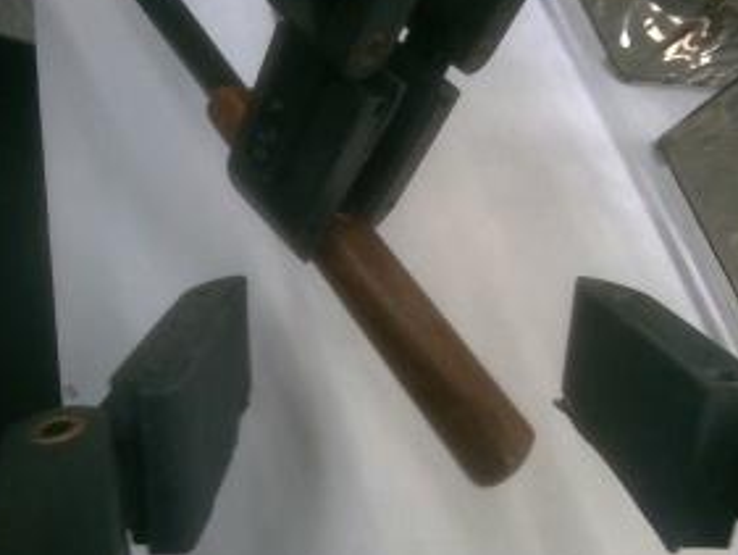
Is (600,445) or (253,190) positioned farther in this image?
(253,190)

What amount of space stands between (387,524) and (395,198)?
3.21 inches

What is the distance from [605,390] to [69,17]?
178 mm

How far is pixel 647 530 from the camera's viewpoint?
0.175 meters

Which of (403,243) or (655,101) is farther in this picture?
(655,101)

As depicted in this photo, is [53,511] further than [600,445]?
No

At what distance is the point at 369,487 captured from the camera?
0.146 meters

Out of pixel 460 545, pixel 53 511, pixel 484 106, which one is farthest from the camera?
pixel 484 106

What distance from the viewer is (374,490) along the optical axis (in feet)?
0.479

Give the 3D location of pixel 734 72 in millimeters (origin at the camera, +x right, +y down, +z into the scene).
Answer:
(186, -105, 293)

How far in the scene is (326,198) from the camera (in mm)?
105

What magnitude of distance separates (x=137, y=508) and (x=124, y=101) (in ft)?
0.441

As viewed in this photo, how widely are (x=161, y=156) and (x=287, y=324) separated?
0.061m

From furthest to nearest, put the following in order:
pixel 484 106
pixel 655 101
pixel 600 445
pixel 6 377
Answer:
pixel 655 101, pixel 484 106, pixel 6 377, pixel 600 445

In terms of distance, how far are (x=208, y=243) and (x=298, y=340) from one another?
3.6 centimetres

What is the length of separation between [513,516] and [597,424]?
0.271 feet

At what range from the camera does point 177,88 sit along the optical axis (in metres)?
0.174

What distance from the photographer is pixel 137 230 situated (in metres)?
0.150

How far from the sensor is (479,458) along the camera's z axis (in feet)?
0.340

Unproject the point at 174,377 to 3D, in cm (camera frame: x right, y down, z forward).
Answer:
(-2.2, 1.1, 6.4)

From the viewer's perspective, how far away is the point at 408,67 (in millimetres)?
111

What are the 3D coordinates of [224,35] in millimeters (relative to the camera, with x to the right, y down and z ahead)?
(-49, -81, 190)

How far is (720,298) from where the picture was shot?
23.7 centimetres
